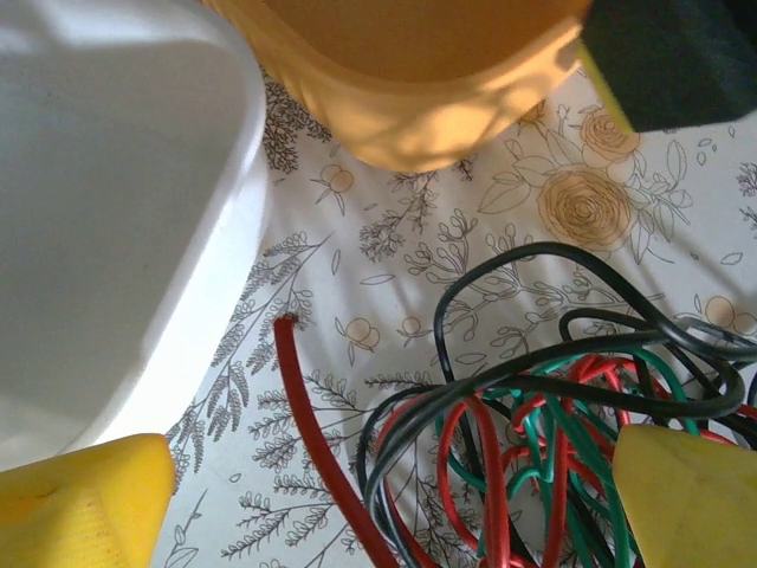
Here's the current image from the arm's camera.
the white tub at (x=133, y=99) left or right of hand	left
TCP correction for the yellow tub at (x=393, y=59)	right 0 centimetres and up 7 centimetres
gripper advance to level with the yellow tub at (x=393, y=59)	17 centimetres
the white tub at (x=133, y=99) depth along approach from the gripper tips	15 centimetres
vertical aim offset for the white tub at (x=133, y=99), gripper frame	up 6 centimetres
